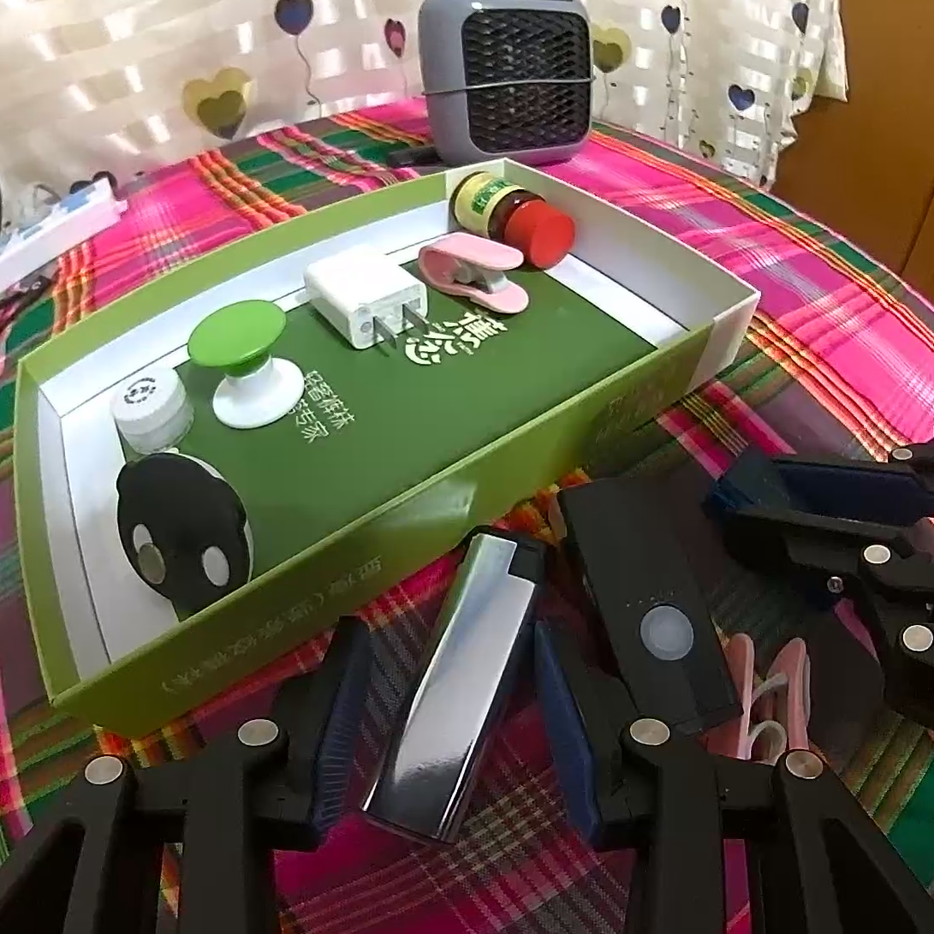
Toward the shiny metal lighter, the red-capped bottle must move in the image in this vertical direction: down.
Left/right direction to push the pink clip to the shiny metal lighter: left.
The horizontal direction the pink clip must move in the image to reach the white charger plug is left.
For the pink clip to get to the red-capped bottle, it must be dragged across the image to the left.
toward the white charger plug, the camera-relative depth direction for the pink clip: farther
